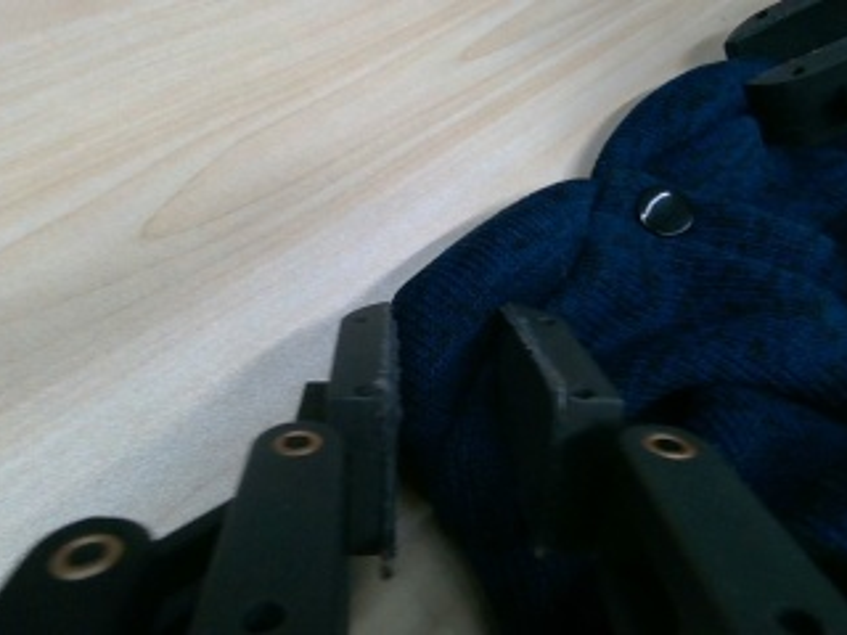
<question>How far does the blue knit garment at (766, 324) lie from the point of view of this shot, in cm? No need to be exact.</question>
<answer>9 centimetres</answer>
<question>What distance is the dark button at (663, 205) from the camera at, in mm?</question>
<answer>115 millimetres</answer>
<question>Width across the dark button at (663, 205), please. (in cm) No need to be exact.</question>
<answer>1 centimetre</answer>
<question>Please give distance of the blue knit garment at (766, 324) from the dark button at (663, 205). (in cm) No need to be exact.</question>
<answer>3 centimetres</answer>
